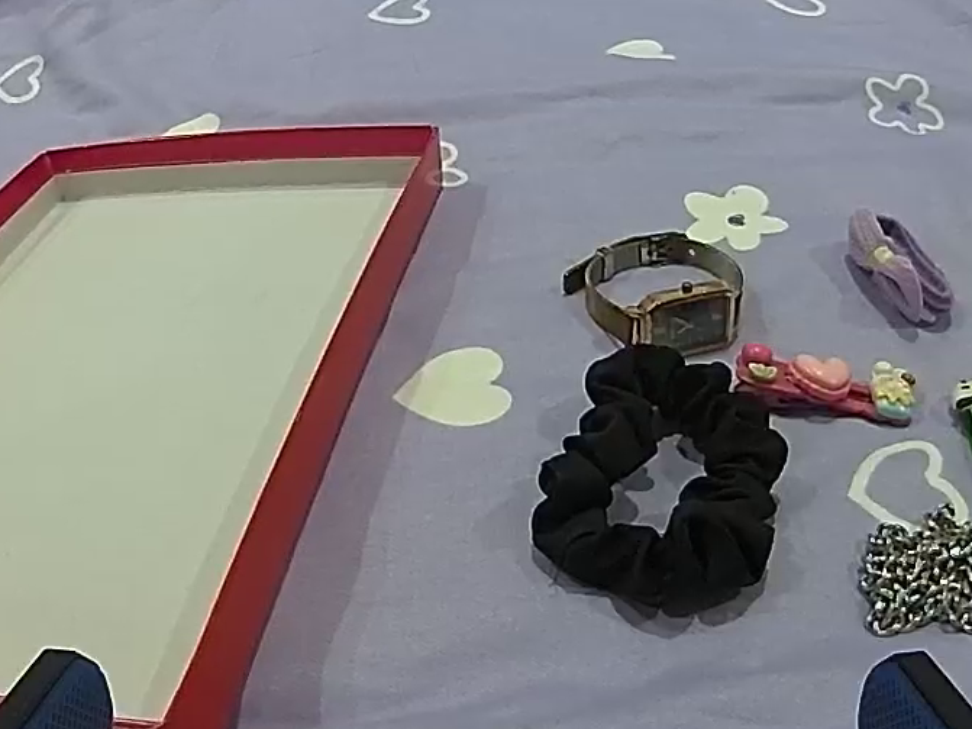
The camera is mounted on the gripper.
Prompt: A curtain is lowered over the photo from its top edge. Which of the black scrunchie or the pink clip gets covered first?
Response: the pink clip

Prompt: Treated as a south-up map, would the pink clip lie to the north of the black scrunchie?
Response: no

